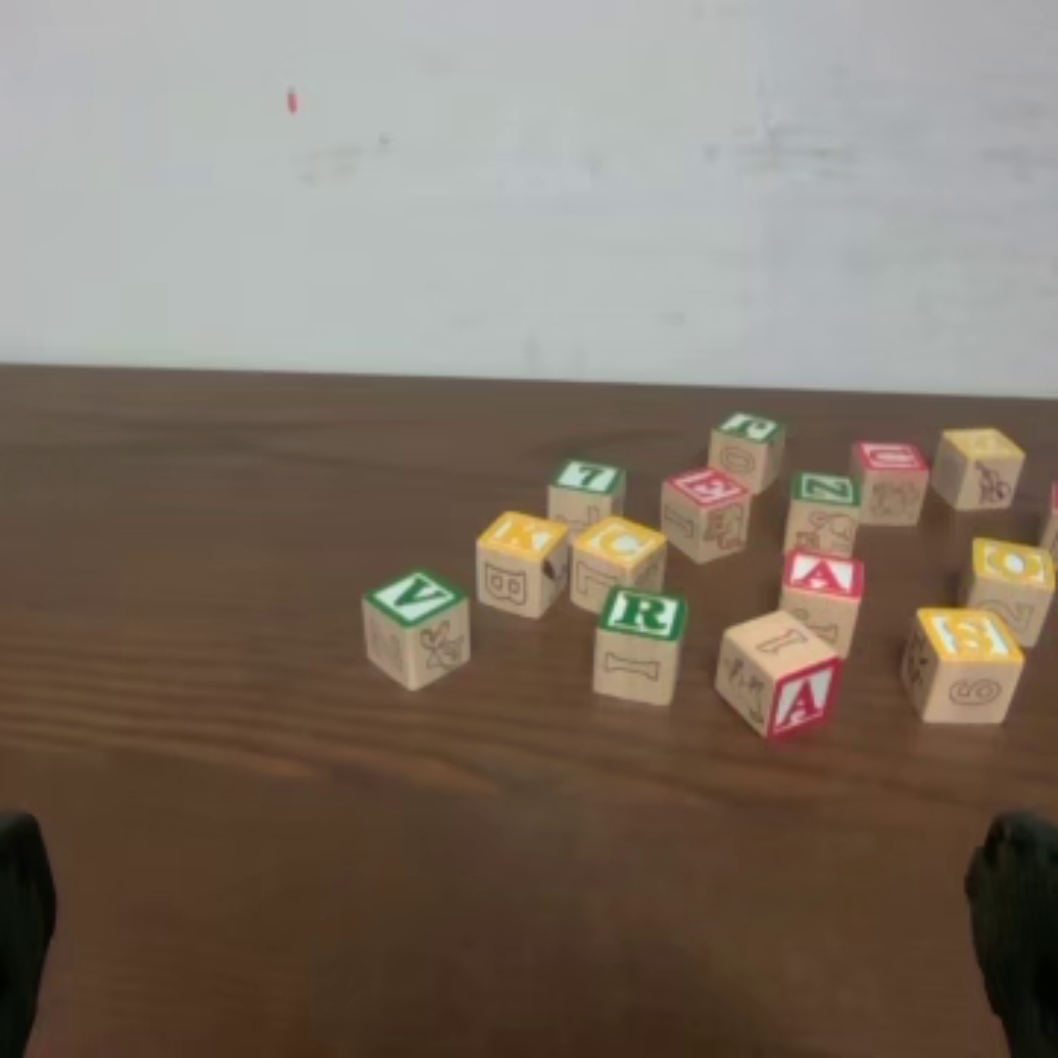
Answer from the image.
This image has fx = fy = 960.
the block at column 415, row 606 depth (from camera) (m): 0.360
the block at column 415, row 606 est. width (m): 0.040
